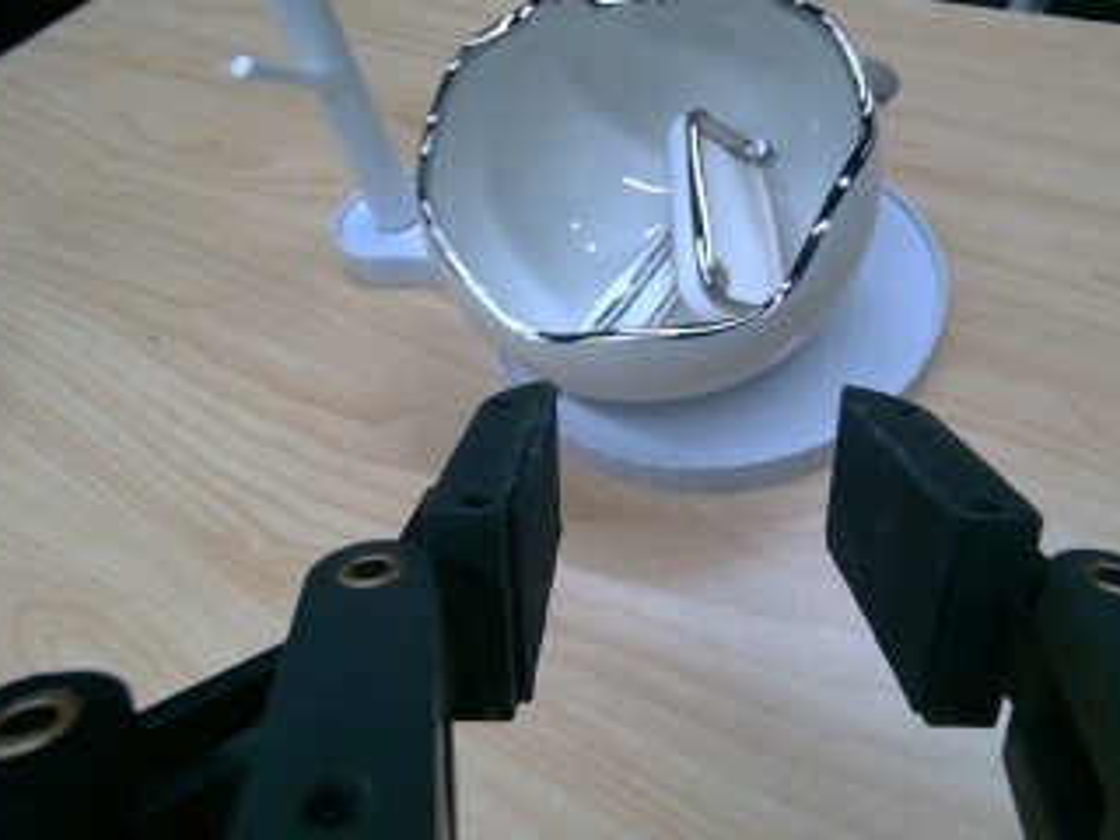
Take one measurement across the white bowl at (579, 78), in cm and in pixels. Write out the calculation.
Physical span ≈ 12.7 cm
Opposite edges: (421, 199), (876, 199)
Span in the image = 876 − 421 = 455 px
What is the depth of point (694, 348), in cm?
19.8
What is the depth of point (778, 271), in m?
0.24
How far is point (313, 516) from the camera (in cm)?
26.5
